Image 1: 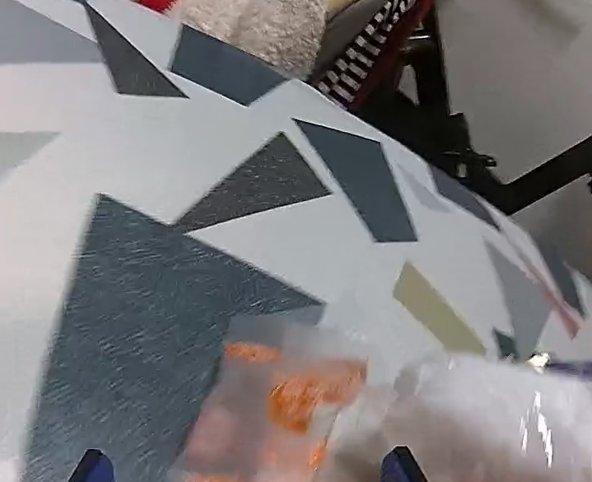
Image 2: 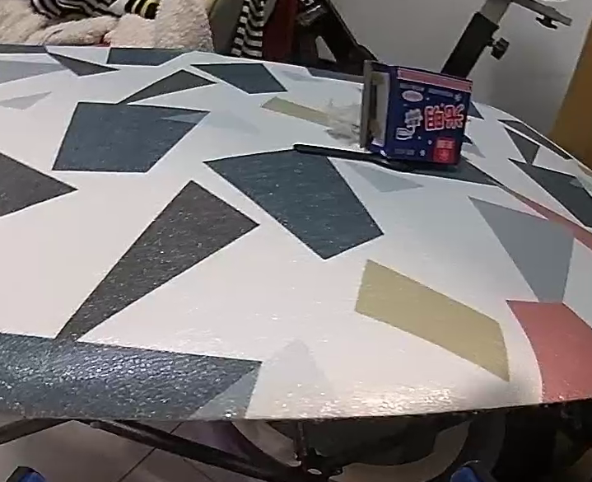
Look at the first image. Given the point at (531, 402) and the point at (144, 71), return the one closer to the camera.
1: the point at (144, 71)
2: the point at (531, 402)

2

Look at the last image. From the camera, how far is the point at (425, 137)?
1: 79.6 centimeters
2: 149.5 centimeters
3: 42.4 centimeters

3

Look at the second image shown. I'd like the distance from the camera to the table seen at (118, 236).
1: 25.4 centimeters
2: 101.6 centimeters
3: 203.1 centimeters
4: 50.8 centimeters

1

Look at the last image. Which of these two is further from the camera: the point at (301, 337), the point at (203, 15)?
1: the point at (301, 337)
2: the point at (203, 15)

2

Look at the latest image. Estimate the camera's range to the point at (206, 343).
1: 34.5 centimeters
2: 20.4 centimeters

2

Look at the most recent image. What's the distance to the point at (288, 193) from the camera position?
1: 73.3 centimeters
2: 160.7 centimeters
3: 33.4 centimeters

3

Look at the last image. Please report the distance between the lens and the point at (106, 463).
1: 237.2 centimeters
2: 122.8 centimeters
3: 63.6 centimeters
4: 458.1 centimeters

3

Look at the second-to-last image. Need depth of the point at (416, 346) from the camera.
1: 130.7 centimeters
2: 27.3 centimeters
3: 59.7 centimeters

2

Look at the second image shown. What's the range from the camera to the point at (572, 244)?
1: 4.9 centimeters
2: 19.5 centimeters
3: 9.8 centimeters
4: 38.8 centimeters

4

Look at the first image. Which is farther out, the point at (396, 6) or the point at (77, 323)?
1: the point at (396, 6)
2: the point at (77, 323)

1

